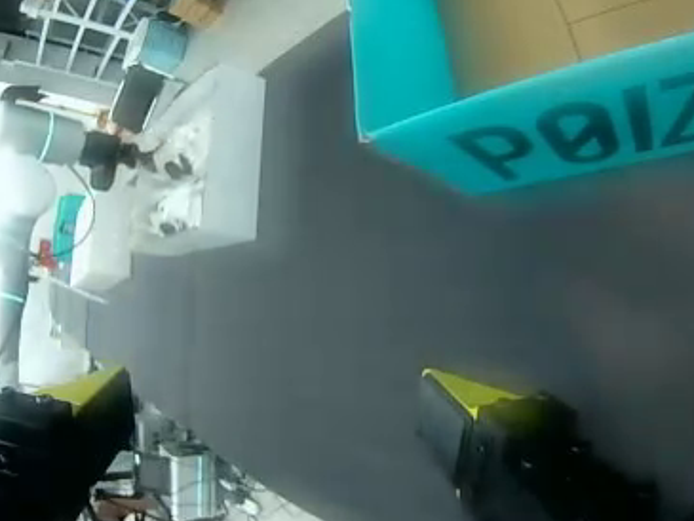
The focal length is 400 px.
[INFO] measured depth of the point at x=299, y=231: 54.2 cm
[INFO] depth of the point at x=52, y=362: 335.2 cm
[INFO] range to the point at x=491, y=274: 34.7 cm
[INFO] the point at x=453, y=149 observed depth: 26.0 cm
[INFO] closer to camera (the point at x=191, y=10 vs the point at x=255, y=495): the point at x=255, y=495
